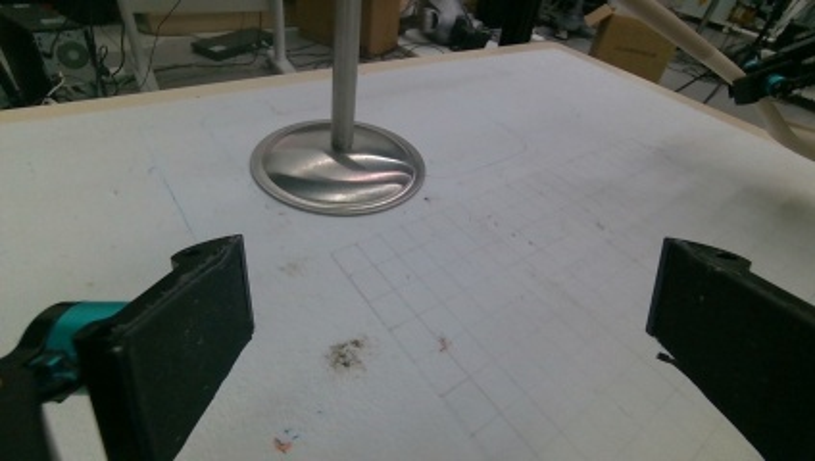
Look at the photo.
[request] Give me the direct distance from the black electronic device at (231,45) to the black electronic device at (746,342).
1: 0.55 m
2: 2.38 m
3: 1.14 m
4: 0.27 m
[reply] 2: 2.38 m
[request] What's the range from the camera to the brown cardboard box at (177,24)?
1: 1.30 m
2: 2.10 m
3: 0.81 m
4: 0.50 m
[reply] 2: 2.10 m
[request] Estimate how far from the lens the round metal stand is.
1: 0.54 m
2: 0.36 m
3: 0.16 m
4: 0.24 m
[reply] 2: 0.36 m
